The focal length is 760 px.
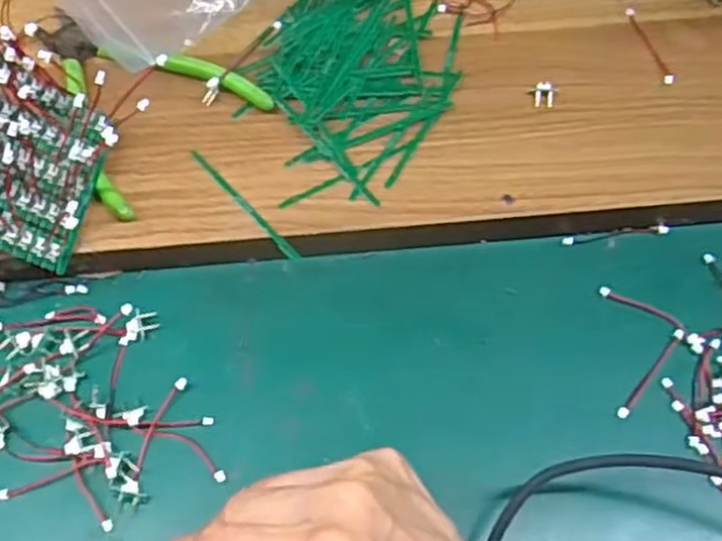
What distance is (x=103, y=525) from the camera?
345 mm

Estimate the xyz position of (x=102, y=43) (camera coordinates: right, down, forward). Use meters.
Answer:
(-0.147, -0.129, 0.423)

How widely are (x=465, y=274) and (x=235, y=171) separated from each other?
0.437ft

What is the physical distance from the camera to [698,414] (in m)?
0.380

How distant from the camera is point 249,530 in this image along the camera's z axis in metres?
0.262

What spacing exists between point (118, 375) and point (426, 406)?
6.03 inches

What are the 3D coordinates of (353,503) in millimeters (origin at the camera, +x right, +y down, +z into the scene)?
(-3, 79, 264)

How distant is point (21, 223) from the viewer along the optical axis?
0.351 metres

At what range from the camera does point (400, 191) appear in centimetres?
39.9

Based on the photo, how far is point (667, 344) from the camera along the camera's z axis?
39.8 cm

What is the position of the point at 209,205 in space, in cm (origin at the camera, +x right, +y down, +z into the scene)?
(-7.8, -3.4, 39.1)

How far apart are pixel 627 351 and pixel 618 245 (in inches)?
2.34

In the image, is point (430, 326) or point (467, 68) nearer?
point (430, 326)

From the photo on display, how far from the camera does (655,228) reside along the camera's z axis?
16.72 inches

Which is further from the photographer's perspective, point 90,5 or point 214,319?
point 90,5

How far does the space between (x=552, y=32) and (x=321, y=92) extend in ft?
0.472

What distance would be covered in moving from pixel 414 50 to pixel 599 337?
0.189 m

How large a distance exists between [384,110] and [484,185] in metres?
0.068

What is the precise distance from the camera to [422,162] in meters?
0.408

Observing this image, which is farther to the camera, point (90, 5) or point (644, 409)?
point (90, 5)

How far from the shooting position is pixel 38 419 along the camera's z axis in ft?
1.185
